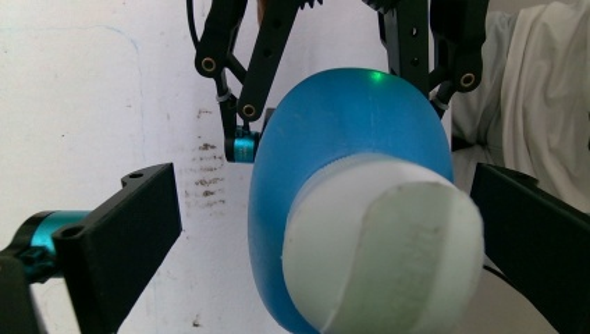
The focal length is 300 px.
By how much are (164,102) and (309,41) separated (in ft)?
0.50

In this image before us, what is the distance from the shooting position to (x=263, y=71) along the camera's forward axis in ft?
0.36

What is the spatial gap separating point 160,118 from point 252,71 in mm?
217

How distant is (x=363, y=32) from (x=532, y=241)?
0.26 m

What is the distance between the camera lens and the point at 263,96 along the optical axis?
0.378 feet

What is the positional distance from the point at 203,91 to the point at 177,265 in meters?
0.17

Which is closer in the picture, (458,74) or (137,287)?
(137,287)

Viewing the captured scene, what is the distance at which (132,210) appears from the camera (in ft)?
0.24

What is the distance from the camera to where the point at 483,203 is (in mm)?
91

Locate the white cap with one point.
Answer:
(383, 253)

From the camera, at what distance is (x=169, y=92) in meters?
0.29

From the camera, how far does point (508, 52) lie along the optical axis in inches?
15.51

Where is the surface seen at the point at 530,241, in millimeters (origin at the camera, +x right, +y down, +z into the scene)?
(58, 18, 74)

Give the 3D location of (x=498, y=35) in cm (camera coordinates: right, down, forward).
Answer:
(27.2, -17.6, 39.9)

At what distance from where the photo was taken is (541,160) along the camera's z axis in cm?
37.1

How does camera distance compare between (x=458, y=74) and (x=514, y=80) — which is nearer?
(x=458, y=74)

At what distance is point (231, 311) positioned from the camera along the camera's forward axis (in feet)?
1.00

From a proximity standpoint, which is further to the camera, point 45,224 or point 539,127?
point 539,127
